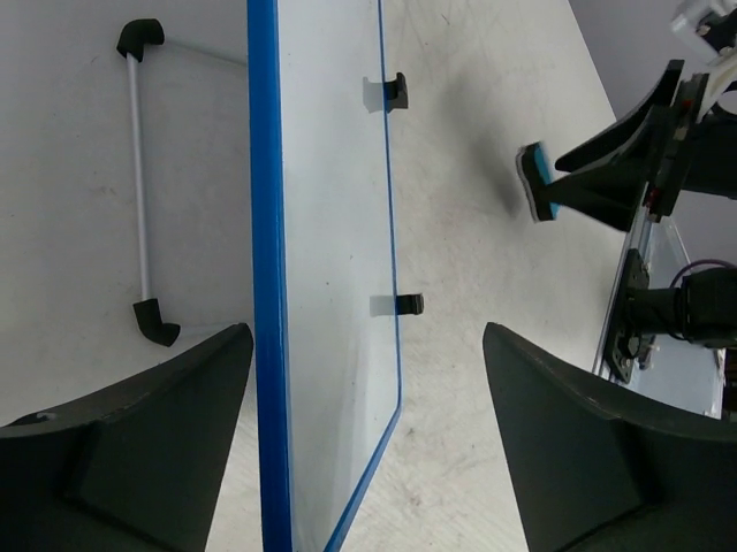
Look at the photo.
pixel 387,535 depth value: 30.8 centimeters
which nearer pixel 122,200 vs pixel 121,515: Pixel 121,515
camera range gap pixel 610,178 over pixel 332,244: 20.7 centimeters
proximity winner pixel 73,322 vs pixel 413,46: Pixel 73,322
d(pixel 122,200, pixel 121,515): 17.9 centimeters
